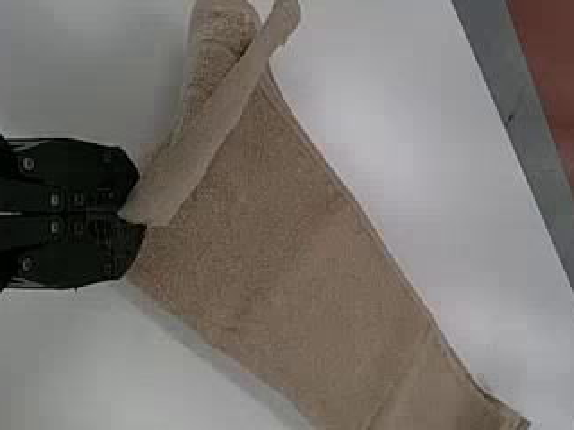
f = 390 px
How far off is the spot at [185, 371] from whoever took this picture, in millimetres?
It's 298 millimetres away.
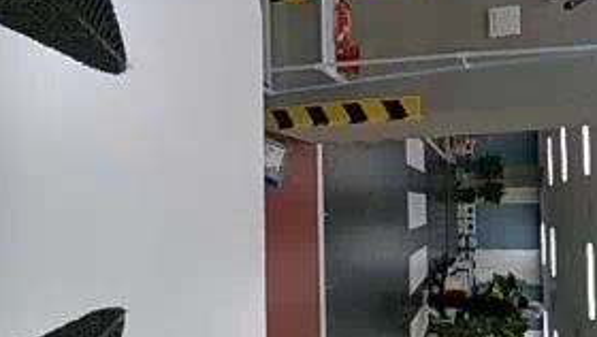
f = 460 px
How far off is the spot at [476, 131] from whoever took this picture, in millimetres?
It's 2567 millimetres away.
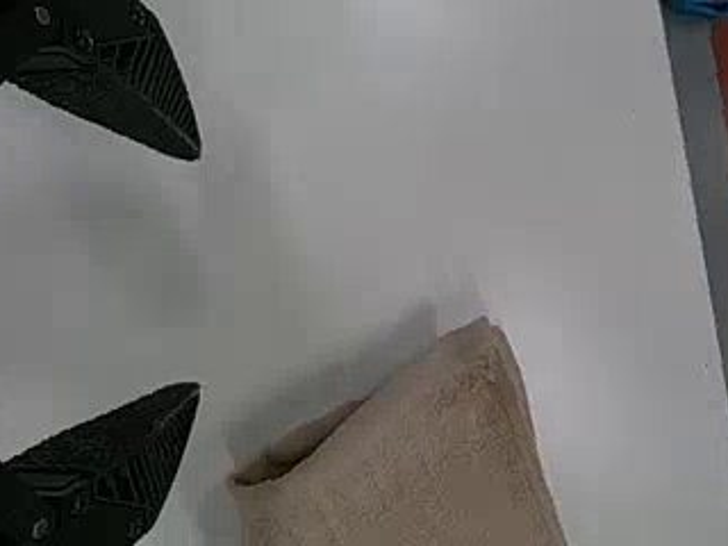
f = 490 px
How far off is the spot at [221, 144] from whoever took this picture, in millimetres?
It's 221 millimetres away.
